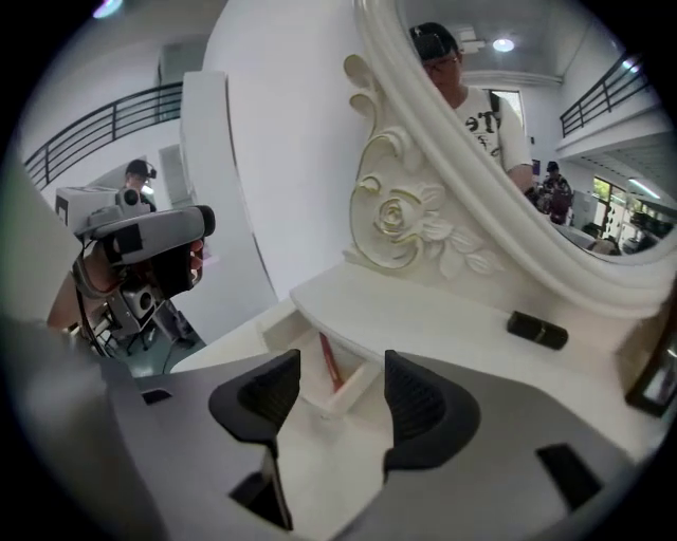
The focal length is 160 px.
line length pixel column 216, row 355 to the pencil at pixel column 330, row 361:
24.1 cm
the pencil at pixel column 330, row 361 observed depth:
21.9 cm
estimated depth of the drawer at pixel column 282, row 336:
23.1 cm
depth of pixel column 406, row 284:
23.1 cm
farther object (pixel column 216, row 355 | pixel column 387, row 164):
pixel column 216, row 355
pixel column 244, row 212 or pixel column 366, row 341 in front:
pixel column 366, row 341
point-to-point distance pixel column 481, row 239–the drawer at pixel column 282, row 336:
29.6 cm
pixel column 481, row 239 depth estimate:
14.1 cm
